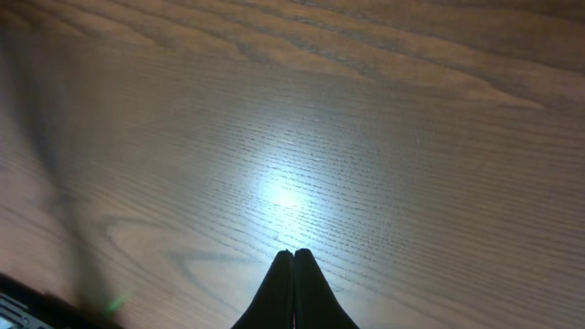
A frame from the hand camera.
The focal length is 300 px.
What's the 3D distance the spot at pixel [214, 122] to the spot at pixel [273, 185]? Roughly is fine.
Answer:
76 mm
State how much farther from the camera the spot at pixel [214, 122] is than the spot at pixel [446, 221]. Roughly is fine.
Answer:
43 mm
What's the depth to the spot at pixel [444, 126]? Roughly is fine.
Answer:
198 mm
Find the distance between the spot at pixel [560, 250] and the spot at pixel [446, 221]. Roughly is fine.
Answer:
70 mm
Less than 140 mm between the lens and the spot at pixel [398, 148]? (yes/no)
Answer:
no
